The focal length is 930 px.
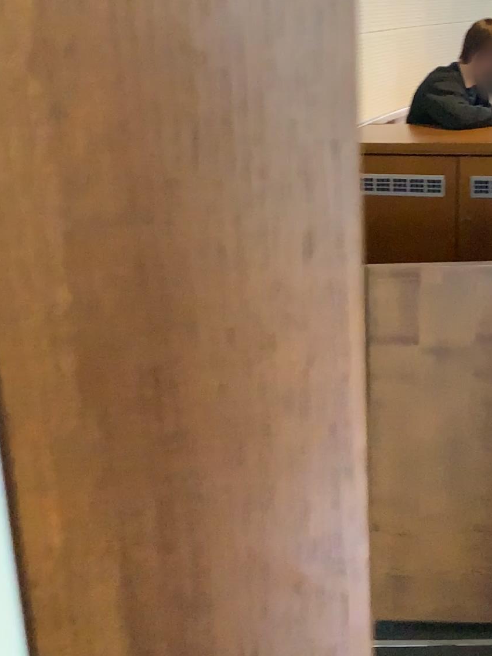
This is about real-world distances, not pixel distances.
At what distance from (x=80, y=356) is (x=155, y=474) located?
0.14 ft

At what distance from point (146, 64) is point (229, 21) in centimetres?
2

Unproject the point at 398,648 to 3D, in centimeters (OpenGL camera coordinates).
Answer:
(34, -71, -209)

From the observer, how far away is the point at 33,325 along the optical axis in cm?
27

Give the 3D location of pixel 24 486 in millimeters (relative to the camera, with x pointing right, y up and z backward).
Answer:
(-69, -49, -296)

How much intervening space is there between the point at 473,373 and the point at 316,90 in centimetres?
175

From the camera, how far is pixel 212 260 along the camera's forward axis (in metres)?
0.27

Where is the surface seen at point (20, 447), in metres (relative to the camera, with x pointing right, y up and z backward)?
(-0.07, -0.04, -0.29)

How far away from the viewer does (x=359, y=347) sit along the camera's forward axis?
0.50 metres

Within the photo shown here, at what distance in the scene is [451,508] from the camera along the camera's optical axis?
2.04 metres

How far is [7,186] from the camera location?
256mm

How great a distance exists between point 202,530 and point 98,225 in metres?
0.10

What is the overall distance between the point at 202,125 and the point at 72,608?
0.52 feet

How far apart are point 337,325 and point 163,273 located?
55 mm

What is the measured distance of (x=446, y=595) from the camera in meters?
2.12

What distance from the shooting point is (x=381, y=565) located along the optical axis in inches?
83.6

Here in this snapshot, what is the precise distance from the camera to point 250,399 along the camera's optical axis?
0.93ft

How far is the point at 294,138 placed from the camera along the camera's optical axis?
0.26 metres
